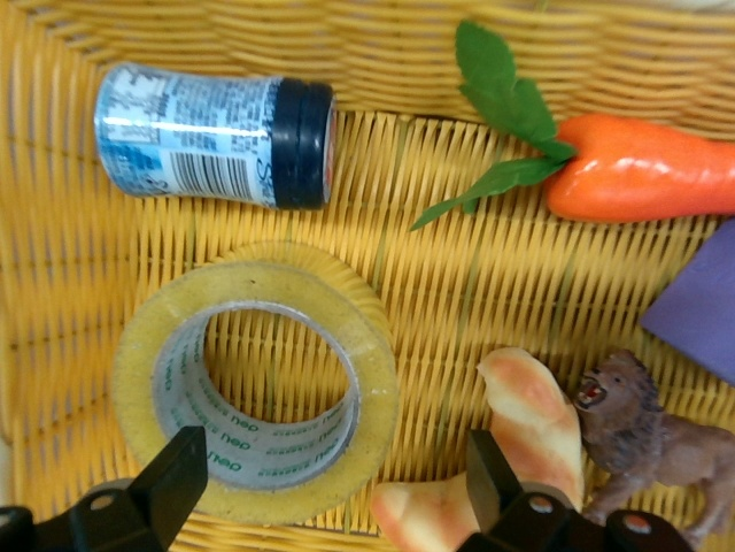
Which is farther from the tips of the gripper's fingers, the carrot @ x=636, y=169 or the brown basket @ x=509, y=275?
The carrot
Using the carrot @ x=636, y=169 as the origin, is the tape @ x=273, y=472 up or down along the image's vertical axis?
Down
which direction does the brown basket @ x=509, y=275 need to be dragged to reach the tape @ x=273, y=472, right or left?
Left
